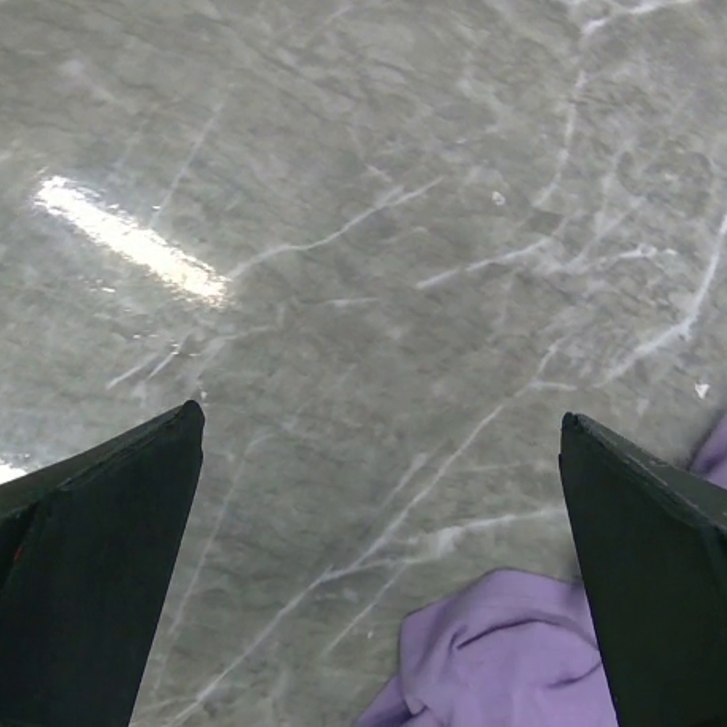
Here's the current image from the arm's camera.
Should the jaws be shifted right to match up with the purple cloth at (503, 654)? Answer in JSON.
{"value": true}
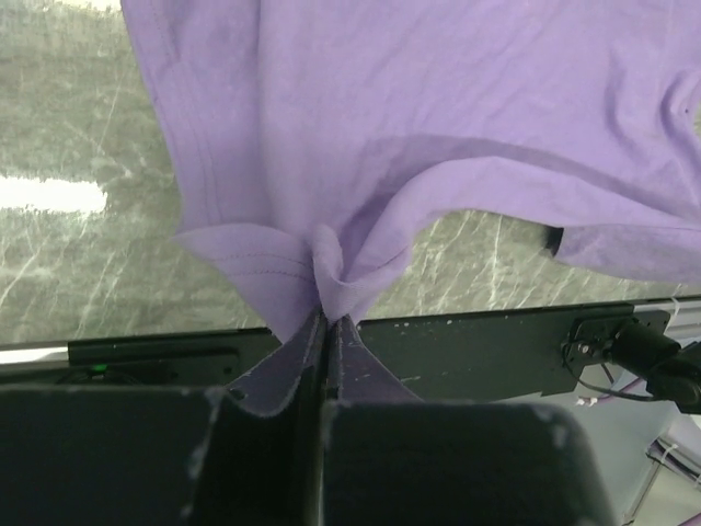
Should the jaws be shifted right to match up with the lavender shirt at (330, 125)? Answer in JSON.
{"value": false}
